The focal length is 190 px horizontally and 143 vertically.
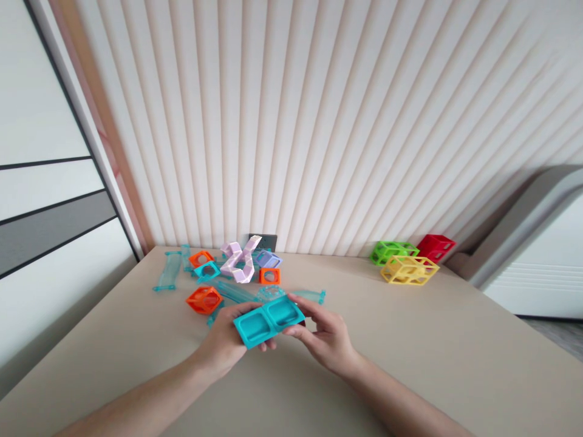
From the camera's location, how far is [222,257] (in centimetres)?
52.7

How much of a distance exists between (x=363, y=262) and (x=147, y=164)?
72.4 cm

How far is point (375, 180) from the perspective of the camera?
0.504 meters

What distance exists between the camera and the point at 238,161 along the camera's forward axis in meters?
0.425

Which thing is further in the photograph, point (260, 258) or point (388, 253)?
point (388, 253)

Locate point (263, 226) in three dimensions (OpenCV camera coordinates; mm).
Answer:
(-86, 30, 565)

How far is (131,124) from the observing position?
33.6cm

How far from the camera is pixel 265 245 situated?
602mm

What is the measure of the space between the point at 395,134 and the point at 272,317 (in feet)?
1.669

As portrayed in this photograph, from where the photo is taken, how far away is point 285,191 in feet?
1.631

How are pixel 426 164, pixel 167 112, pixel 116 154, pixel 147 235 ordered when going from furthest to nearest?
pixel 147 235
pixel 426 164
pixel 116 154
pixel 167 112

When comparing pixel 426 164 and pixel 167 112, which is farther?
pixel 426 164

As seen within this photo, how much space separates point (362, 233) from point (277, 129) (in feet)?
1.480

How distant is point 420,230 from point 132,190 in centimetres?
83.5

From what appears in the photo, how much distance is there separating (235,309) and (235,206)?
0.324m

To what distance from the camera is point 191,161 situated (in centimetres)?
41.2

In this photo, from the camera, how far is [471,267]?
676 mm

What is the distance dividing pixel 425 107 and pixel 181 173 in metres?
0.546

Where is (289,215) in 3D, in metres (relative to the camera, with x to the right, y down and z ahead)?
(-0.008, -0.012, 0.550)

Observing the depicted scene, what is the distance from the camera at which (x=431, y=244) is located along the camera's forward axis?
64.5 centimetres

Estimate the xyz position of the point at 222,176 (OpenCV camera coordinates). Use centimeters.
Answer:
(-17.4, -14.0, 44.7)

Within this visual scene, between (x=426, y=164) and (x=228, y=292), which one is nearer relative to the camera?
(x=228, y=292)

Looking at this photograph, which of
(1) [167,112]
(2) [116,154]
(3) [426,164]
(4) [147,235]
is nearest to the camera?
(1) [167,112]
